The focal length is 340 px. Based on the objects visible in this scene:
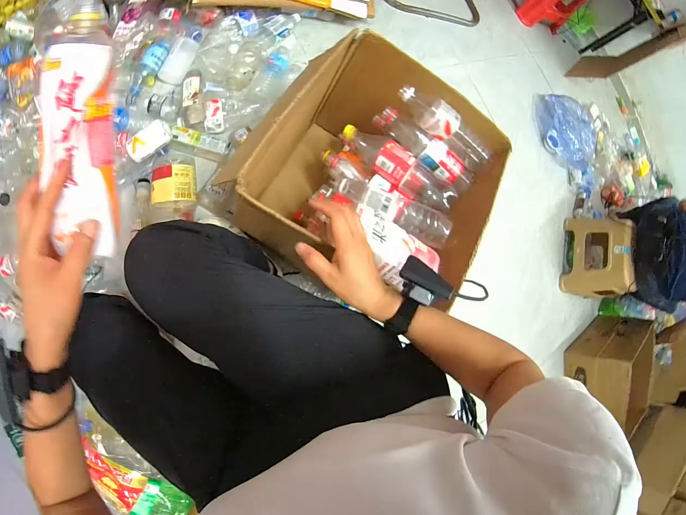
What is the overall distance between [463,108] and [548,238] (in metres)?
0.878

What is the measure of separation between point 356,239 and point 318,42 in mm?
829

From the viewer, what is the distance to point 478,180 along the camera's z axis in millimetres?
611

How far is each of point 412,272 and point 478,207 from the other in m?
0.260

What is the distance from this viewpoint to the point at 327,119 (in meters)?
0.795

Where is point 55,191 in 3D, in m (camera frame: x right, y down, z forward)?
(-0.218, -0.049, 0.185)

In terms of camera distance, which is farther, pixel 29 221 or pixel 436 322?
pixel 436 322

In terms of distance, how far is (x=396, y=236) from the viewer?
533 millimetres

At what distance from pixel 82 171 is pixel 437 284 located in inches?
15.05

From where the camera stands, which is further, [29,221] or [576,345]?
[576,345]

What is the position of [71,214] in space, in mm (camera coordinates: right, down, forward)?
(-214, -32, 203)

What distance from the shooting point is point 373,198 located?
57.2 cm

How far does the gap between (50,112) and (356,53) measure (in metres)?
0.545

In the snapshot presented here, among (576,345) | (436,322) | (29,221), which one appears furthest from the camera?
(576,345)

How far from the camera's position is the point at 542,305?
117.0 cm

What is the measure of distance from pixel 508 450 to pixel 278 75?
0.928 meters

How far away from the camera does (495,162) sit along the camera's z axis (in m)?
0.579

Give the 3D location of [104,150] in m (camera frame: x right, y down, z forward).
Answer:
(-0.200, -0.091, 0.224)

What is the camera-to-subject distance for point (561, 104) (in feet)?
3.785

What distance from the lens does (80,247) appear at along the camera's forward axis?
19.7cm

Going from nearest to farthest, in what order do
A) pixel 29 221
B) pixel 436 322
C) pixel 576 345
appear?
pixel 29 221
pixel 436 322
pixel 576 345

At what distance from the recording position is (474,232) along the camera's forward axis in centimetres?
53.9

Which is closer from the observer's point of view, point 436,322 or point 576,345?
point 436,322
